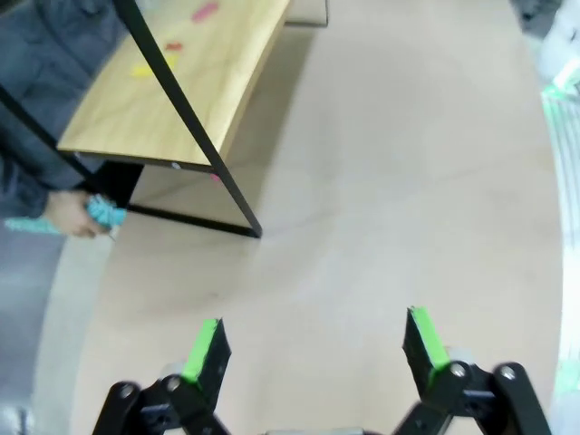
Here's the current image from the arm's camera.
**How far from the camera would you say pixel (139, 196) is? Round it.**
0.43 m

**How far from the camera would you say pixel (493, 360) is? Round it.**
0.30 m

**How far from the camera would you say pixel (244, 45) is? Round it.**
0.28 m

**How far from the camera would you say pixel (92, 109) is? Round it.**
0.29 m

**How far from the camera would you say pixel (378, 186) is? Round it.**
0.39 m

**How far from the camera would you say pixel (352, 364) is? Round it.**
0.32 m

